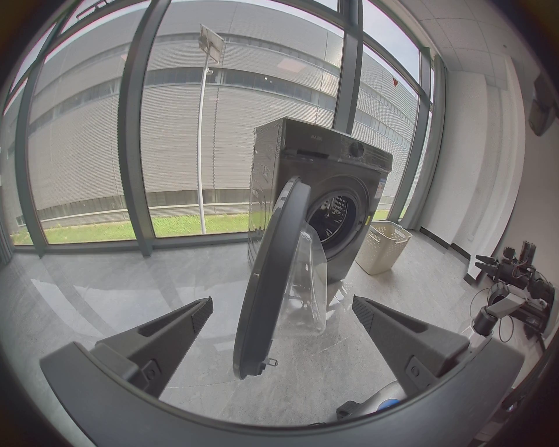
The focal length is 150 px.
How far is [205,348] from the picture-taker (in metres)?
0.499

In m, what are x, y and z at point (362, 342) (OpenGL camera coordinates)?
(0.421, -0.604, -0.579)

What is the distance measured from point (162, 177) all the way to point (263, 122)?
78.6 centimetres

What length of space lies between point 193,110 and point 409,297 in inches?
77.03

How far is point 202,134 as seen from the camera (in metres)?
0.828

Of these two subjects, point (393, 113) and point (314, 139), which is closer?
point (314, 139)

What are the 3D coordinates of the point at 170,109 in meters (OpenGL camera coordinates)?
(-0.670, 0.708, -0.674)

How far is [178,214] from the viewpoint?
1005mm

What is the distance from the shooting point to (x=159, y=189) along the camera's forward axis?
871mm

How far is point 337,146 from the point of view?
463 mm

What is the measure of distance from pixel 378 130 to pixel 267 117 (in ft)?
3.668

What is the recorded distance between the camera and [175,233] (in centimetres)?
105.5

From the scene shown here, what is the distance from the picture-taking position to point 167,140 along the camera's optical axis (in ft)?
2.482

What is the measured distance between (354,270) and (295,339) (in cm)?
72.1

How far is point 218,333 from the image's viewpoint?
22.61 inches

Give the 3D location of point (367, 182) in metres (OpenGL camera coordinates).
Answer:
(0.393, 0.179, -0.604)

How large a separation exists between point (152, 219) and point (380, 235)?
5.417 feet

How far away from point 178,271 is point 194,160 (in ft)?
2.414

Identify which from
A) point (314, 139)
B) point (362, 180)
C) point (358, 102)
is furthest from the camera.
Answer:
point (358, 102)

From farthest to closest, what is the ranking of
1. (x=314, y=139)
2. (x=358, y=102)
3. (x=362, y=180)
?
(x=358, y=102), (x=362, y=180), (x=314, y=139)

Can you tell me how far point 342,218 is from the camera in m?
0.764

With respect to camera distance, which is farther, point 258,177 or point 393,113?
point 393,113
